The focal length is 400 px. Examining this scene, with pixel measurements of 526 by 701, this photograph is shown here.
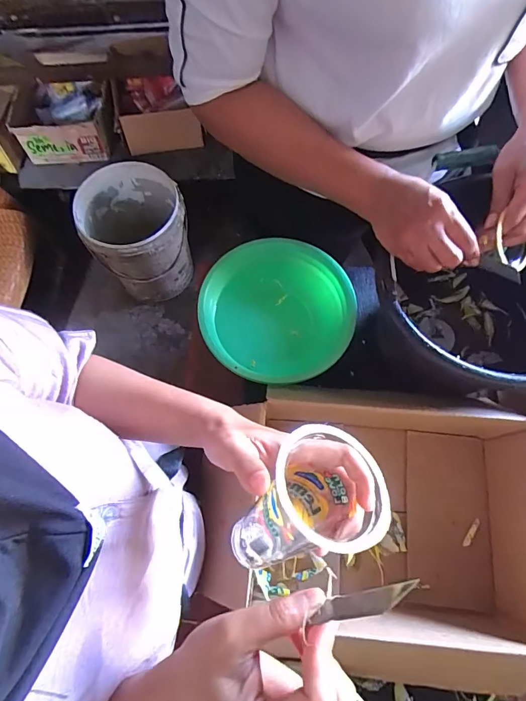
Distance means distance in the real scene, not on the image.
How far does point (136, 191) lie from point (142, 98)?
266 millimetres

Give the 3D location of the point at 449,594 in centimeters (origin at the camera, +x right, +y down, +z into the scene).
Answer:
(24.8, 32.4, 52.8)

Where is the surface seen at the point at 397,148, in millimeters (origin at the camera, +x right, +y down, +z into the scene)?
(160, -241, 474)

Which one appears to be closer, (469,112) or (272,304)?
(469,112)

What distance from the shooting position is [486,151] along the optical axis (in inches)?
19.05

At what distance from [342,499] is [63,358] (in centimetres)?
26.0

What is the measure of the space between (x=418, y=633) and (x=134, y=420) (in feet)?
1.27

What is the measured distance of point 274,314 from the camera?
651 millimetres

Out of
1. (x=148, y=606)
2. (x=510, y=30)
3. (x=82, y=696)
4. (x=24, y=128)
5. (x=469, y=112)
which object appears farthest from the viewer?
(x=24, y=128)

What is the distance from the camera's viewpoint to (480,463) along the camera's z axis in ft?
1.94

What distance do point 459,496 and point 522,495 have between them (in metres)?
0.08

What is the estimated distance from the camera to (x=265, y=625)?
0.20m

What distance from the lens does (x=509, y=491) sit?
22.16 inches

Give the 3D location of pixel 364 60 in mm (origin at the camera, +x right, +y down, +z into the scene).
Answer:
(98, -280, 383)

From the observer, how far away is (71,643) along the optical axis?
9.14 inches

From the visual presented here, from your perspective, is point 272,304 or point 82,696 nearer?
point 82,696

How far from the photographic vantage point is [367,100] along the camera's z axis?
0.42 metres

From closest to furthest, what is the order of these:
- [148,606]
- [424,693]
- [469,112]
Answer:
[148,606] < [469,112] < [424,693]

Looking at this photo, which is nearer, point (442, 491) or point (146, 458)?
point (146, 458)

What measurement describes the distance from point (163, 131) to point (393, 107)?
3.230 ft

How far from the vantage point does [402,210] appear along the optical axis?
42.6 centimetres

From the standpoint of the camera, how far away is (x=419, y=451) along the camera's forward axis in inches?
23.47

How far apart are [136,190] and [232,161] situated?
0.32 m
